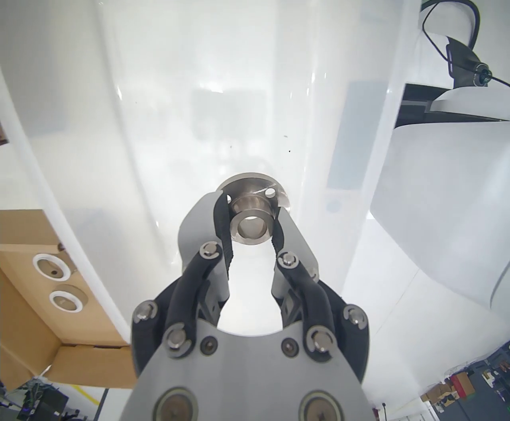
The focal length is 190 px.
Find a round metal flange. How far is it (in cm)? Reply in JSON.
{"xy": [255, 195], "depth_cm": 12.7}
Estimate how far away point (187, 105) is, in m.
0.168
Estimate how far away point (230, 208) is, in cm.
13.1
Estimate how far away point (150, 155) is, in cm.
18.7
